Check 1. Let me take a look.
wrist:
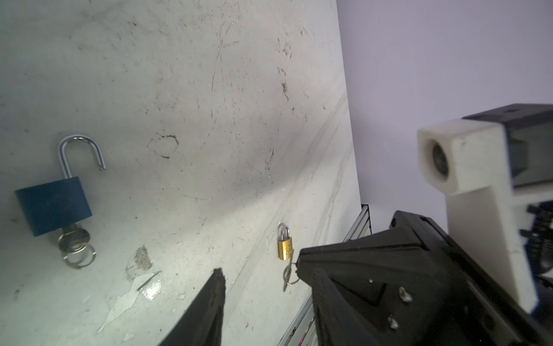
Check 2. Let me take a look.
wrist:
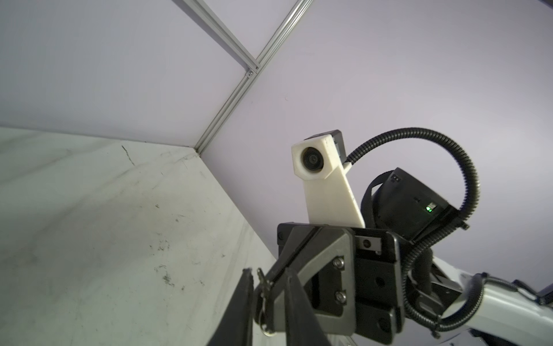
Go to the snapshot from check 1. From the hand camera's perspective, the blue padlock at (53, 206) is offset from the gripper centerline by 2 centimeters up.
